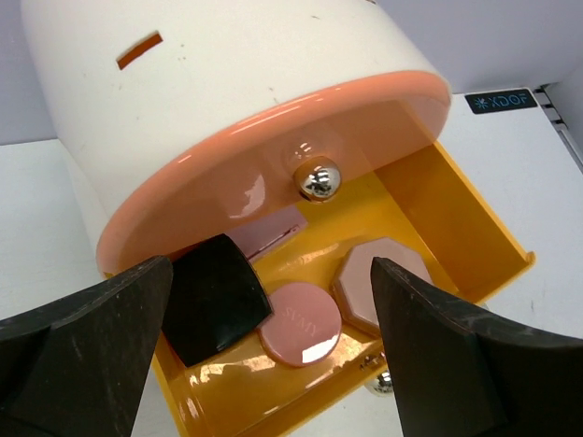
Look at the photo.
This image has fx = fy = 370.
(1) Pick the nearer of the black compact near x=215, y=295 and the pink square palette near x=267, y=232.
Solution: black compact
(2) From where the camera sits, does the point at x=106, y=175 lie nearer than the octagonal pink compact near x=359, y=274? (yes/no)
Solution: yes
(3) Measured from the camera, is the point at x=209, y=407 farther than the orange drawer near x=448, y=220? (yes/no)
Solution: no
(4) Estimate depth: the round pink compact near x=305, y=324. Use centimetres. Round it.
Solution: 24
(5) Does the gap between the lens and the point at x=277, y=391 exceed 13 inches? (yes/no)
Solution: no
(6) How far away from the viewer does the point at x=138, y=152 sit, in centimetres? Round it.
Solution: 14
